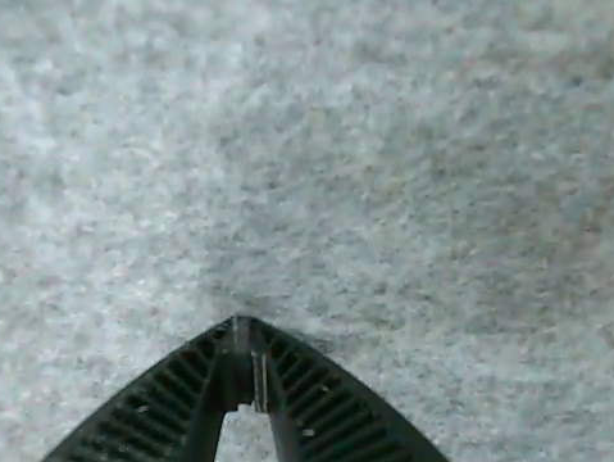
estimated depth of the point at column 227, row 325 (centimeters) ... 11.4
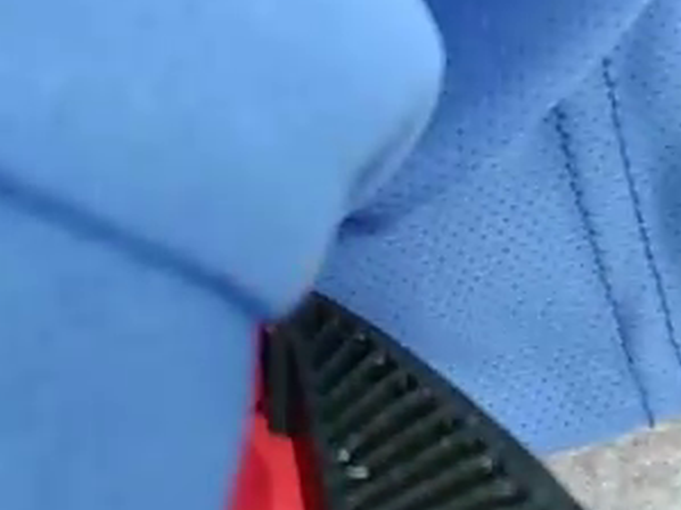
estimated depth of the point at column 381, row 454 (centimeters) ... 9.6
